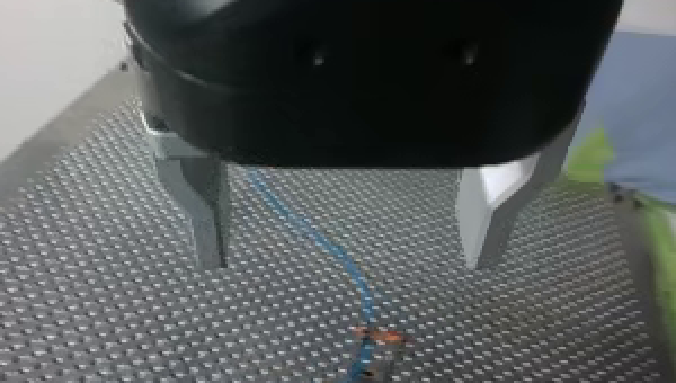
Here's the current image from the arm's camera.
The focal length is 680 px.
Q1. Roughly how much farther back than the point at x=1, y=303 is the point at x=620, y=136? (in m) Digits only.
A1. 0.569

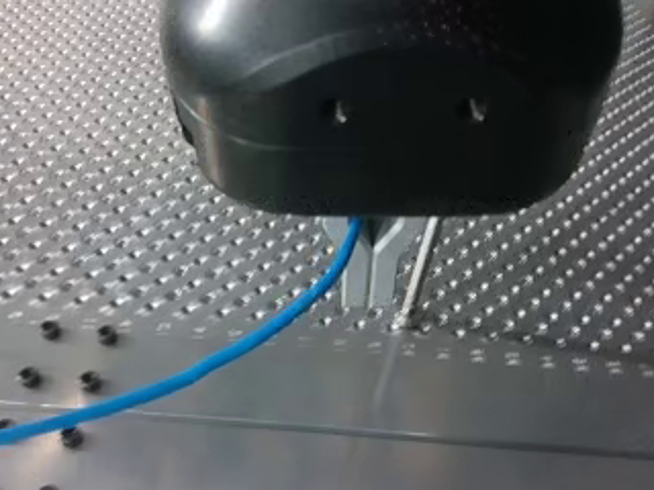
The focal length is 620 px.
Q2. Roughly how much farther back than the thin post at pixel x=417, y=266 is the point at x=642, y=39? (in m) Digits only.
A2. 0.366

